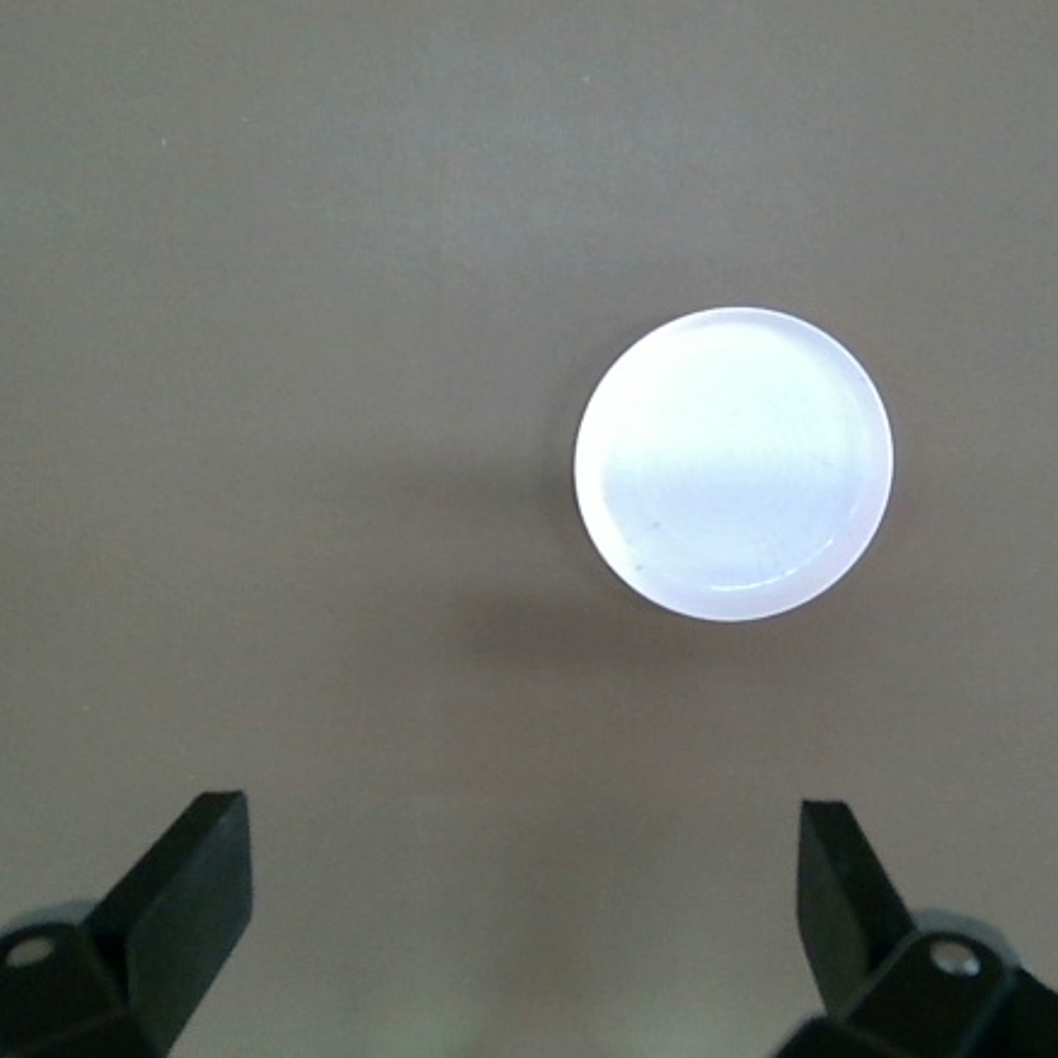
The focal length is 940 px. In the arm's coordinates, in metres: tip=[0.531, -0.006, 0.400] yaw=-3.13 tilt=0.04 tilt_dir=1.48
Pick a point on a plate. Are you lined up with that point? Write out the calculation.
Plate: pixel (737, 451)
Going straight down, the gripper lands at: (572, 472)
Error right in the picture ≈ 0.098 m
Error up in the picture ≈ 0.011 m
Picture right, in the arm's axes = (cos(yaw), sin(yaw)) = (cos(-3.13), sin(-3.13)) = (-1.000, -0.012)
Picture up, in the arm's axes = (-sin(yaw), cos(yaw)) = (0.012, -1.000)
Move = error right × picture right + error up × picture up = 0.098 × (-1.000, -0.012) + 0.011 × (0.012, -1.000) = (-0.098, -0.012) m
Target = tip + move = (0.531, -0.006) + (-0.098, -0.012) = (0.433, -0.018) m
Length of the move = √((-0.098)² + (-0.012)²) = 0.099 m
Lined up (within 0.02 m)? 0.099 ≥ 0.02, so no
